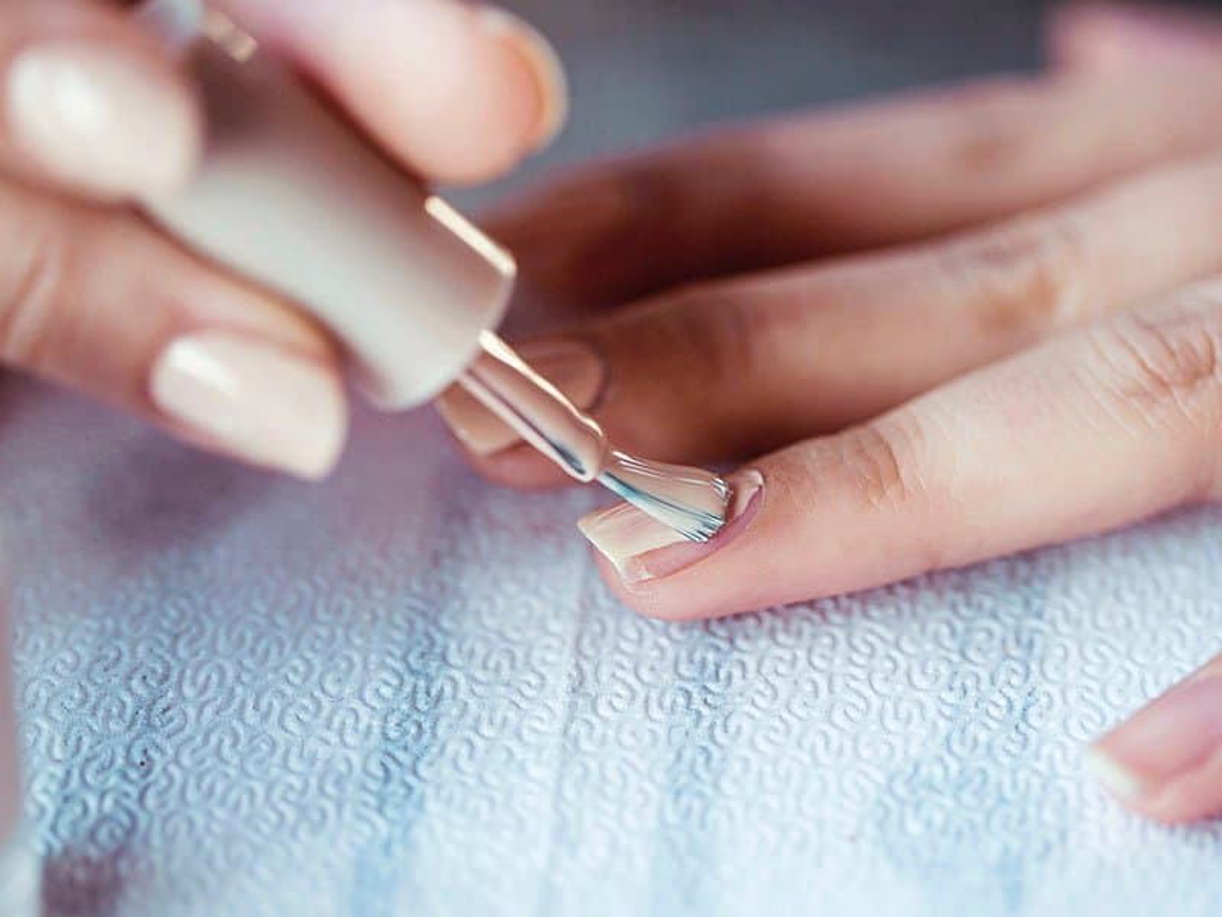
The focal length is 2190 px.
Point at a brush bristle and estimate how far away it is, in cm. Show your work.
Pixel: (671, 494)
Opposite edges: (607, 468), (724, 515)
Size in the image = √((724 - 607)² + (515 - 468)²) = 126 px
True size ≈ 1.0 cm
Distance = focal length × true size / size in the image = 2190 × 1.0 / 126 = 17.4 cm
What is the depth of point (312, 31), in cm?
15.2
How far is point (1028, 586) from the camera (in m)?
0.184
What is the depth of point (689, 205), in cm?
23.4
